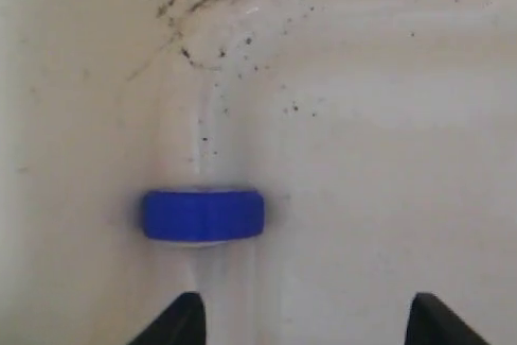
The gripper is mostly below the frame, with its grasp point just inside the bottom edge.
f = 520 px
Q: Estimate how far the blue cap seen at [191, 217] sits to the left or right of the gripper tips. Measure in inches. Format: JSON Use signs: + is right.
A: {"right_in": -1.2}
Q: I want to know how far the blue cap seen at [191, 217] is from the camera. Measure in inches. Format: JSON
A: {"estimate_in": 5.5}
